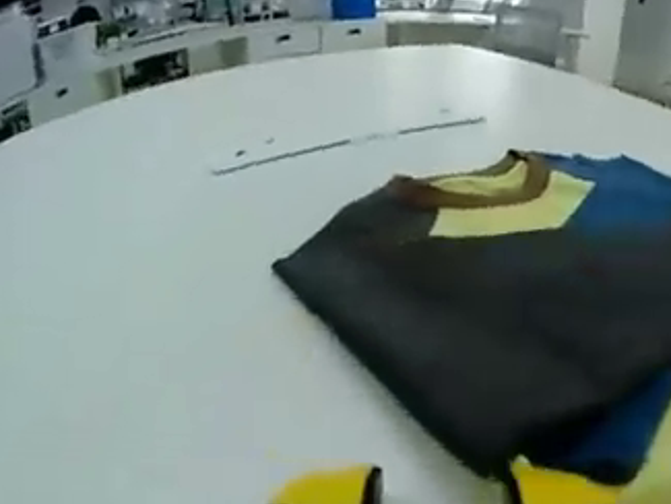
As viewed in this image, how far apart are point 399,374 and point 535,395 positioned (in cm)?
5.1

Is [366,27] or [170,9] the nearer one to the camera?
[366,27]

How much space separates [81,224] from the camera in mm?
319

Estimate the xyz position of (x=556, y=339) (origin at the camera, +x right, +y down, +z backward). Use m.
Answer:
(0.092, 0.037, -0.164)

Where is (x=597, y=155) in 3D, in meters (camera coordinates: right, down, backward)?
(0.251, -0.101, -0.365)

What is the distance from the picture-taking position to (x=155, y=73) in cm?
433.0

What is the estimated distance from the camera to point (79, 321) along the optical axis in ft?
0.712

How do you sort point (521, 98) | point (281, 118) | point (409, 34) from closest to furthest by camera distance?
point (281, 118) < point (521, 98) < point (409, 34)

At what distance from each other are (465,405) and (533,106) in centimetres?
49.8

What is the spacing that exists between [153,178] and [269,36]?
203.3 cm

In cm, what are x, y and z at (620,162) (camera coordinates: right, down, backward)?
(25.9, -9.0, -33.7)

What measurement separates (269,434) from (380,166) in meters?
0.248

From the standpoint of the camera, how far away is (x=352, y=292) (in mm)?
206

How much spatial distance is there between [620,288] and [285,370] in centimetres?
17.1

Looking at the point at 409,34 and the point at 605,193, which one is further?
the point at 409,34

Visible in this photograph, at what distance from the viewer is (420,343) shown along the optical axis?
0.556 feet

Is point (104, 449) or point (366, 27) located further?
point (366, 27)

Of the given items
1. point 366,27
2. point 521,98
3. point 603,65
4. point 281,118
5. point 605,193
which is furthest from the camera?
point 603,65

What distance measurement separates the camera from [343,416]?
15.5 centimetres

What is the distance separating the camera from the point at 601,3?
3.287 meters

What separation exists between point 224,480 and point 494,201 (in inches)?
9.25

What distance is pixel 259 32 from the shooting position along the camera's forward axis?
2070 mm

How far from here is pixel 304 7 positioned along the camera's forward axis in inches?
102.31
